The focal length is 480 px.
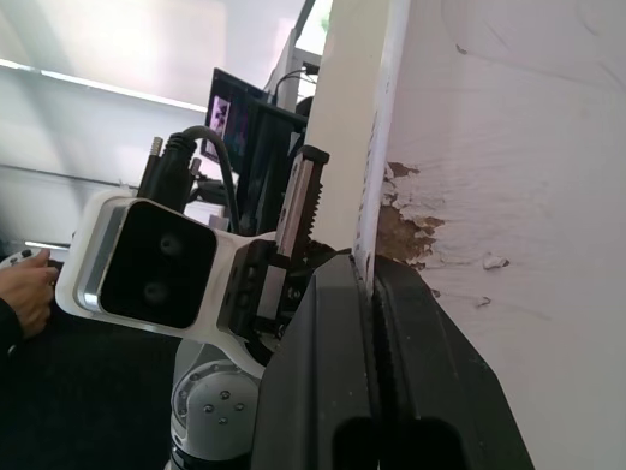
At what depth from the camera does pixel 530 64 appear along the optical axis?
131 mm

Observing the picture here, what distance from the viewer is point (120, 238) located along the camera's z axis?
0.160 metres

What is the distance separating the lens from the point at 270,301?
176 millimetres

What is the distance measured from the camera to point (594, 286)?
134 mm

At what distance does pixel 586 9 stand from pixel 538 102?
0.115ft

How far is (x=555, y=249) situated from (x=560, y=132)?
3.3 centimetres

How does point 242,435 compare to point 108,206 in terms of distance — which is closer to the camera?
point 108,206

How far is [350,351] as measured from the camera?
0.064 metres

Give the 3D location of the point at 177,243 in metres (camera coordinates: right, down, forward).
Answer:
(-0.050, 0.003, 0.175)

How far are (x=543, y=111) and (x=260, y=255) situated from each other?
0.349 ft

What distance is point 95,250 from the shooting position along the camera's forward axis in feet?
0.522

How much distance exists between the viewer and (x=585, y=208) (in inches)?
5.27

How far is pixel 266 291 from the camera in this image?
0.176 m

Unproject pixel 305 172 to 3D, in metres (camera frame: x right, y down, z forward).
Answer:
(-0.003, -0.024, 0.181)

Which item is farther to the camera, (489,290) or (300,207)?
(300,207)

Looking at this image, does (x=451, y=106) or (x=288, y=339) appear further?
(x=451, y=106)

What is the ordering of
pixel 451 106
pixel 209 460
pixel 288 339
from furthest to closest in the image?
pixel 209 460 > pixel 451 106 > pixel 288 339

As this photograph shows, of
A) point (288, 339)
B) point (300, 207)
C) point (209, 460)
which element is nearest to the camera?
point (288, 339)

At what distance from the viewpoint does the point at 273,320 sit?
6.89 inches

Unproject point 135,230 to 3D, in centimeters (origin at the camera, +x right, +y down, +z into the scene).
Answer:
(-6.1, -0.2, 16.3)

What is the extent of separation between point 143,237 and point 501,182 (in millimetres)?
117

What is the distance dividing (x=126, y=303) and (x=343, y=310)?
115mm

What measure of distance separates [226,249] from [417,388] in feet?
0.448
